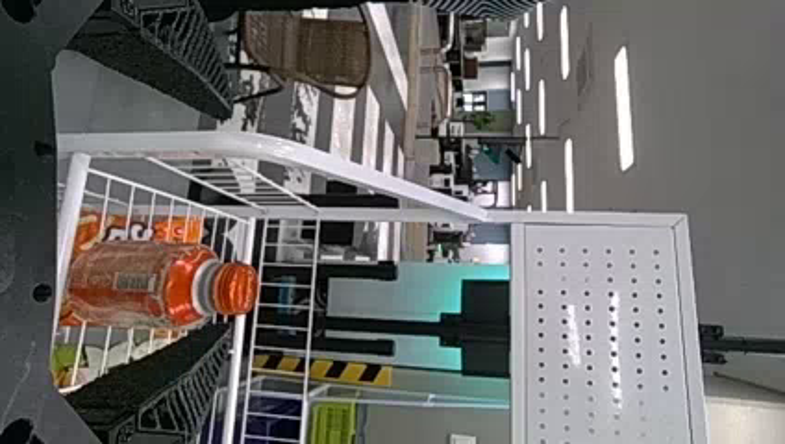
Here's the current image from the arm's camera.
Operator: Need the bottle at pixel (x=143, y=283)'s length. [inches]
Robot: 5.2 inches
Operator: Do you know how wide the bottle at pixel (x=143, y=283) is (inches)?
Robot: 2.3 inches
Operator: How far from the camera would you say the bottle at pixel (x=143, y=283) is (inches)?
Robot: 10.8 inches
